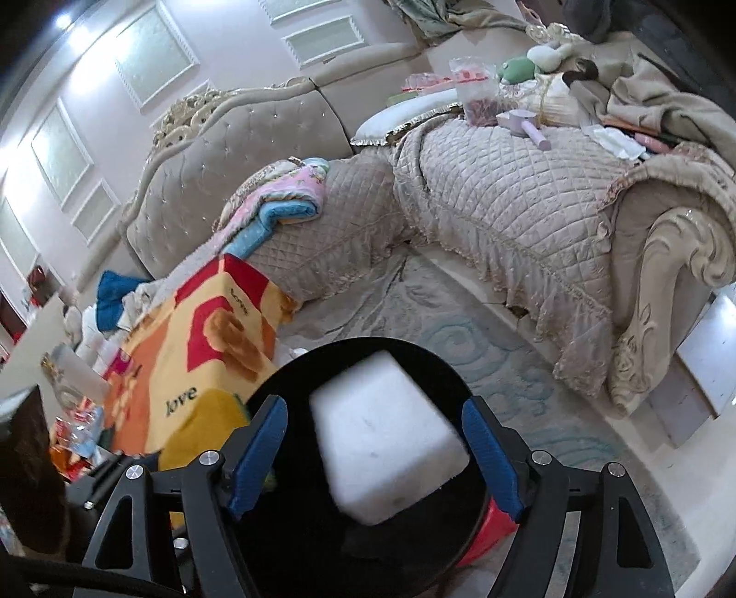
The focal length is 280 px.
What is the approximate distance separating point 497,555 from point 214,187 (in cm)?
181.9

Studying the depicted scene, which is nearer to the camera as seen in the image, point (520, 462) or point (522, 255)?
point (520, 462)

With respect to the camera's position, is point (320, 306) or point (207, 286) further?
point (320, 306)

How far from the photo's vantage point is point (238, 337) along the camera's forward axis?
1.167 ft

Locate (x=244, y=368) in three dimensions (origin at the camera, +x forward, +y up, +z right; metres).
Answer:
(0.319, -0.050, -0.153)

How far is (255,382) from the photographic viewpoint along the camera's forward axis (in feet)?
1.053

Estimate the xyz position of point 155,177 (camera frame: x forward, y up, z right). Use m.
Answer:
(1.142, 0.881, -1.264)

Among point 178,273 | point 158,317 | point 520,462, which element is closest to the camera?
point 520,462

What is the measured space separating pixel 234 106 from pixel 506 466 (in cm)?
182.2

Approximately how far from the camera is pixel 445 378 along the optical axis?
0.179 metres

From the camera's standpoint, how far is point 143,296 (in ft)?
3.741

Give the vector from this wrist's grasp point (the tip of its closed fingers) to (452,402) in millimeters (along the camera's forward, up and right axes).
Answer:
(46, -13, 53)

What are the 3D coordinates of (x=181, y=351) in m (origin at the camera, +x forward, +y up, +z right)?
(0.321, -0.033, -0.254)

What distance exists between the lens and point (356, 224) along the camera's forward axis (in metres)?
1.029

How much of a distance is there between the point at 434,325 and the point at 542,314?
1.153 feet

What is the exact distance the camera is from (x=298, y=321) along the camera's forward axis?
1150 millimetres

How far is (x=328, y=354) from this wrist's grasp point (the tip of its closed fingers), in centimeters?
11.3

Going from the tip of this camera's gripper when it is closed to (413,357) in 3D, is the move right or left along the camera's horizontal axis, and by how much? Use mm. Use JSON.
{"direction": "right", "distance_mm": 30}

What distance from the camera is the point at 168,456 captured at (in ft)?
0.451

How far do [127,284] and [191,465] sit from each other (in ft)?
6.580

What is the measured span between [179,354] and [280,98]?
5.194 feet

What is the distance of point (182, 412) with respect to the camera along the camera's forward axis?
0.771 feet

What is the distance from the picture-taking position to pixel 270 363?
38.8 cm

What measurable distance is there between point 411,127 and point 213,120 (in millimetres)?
1126

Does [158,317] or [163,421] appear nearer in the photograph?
[163,421]

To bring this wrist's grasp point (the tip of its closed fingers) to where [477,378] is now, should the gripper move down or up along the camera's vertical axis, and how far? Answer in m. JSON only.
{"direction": "down", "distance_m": 0.094}

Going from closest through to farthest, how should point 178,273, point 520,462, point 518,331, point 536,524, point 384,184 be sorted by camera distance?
1. point 536,524
2. point 520,462
3. point 518,331
4. point 384,184
5. point 178,273
